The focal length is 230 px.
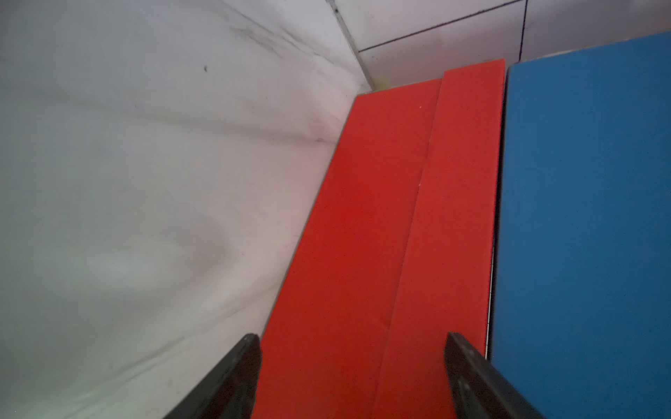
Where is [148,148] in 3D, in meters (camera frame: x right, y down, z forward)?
(-0.077, -0.023, 0.092)

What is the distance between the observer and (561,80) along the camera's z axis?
140 mm

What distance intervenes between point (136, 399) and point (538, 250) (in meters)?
0.181

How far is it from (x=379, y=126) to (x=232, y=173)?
118 millimetres

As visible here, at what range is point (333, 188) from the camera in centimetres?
17.9

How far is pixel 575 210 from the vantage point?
10.8 cm

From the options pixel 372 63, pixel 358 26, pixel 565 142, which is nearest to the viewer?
pixel 565 142

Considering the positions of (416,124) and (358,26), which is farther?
(358,26)

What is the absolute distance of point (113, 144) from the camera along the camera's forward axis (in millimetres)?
84

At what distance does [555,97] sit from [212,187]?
7.71 inches

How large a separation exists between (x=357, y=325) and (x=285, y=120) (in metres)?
0.124

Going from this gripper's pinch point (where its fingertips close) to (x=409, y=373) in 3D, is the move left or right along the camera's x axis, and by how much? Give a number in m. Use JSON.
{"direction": "right", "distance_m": 0.029}

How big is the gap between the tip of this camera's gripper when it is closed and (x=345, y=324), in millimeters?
33

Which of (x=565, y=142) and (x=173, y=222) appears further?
(x=565, y=142)

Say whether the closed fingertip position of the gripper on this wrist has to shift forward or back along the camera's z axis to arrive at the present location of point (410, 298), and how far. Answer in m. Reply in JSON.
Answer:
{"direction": "forward", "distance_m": 0.022}

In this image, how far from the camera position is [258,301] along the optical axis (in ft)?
0.470

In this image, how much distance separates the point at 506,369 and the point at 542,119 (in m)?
0.125

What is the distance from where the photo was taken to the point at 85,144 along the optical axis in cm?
7.8

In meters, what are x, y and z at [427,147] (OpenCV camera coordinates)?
(0.056, -0.039, 0.157)

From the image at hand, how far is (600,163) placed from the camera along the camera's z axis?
0.368 feet

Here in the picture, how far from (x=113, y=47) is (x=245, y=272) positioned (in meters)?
0.104

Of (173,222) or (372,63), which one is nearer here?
(173,222)

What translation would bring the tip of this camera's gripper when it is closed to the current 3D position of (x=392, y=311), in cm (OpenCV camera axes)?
(2.5, -0.3, 2.3)

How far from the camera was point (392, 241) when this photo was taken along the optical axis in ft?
0.453

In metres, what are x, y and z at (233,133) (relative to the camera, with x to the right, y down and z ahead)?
(-0.057, -0.038, 0.123)

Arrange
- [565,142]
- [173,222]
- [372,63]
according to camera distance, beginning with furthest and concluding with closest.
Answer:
1. [372,63]
2. [565,142]
3. [173,222]

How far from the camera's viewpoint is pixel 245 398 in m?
0.083
